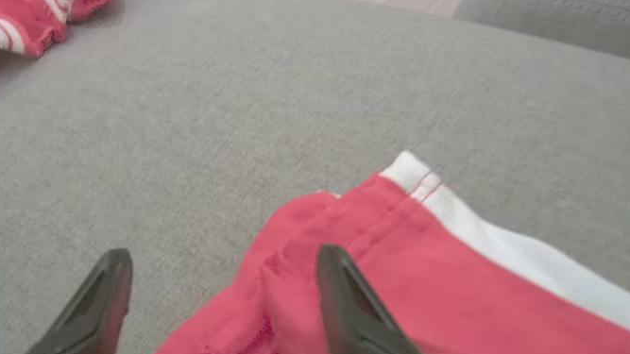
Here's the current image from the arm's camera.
Q: Estimate the distance between the camera and pixel (420,291). (in millimeters) No need to be exact.
A: 144 mm
Q: What is the depth value of pixel (339,258), in millimeters? No need to be exact.
A: 100 mm
Q: How far back from the lens is pixel (350,299), in millimeters? No need to be exact.
A: 90 mm
Q: Give me the direct distance from pixel (350,299) to pixel (420,291). (in millimeters) No need to be exact.
A: 59 mm
Q: depth from camera for pixel (581,138)
(in millimeters) No need to be exact.
A: 241 mm
Q: How far away from the viewer does pixel (628,1) sit, in millimeters? No need to be exact.
A: 410 mm
